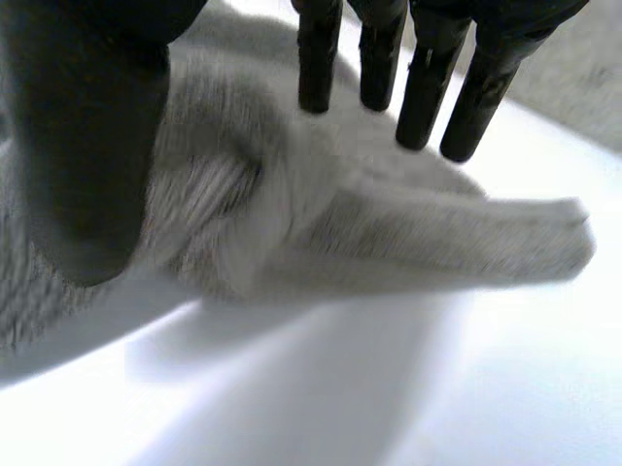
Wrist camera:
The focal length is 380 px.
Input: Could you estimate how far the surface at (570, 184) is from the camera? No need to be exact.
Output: 37 cm
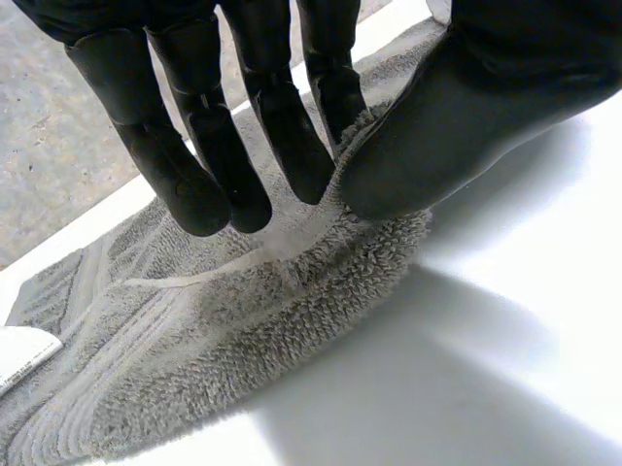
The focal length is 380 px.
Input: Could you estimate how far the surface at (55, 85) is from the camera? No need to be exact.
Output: 57 cm
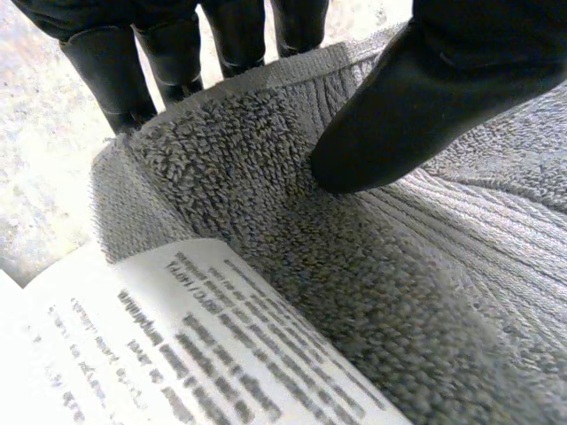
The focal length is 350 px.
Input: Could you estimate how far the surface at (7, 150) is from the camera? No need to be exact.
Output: 49 cm
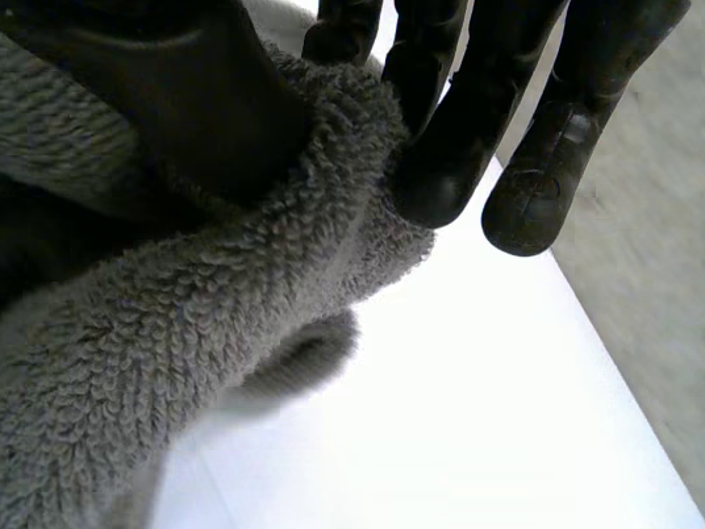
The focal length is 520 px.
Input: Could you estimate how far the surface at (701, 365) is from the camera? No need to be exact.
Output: 58 cm
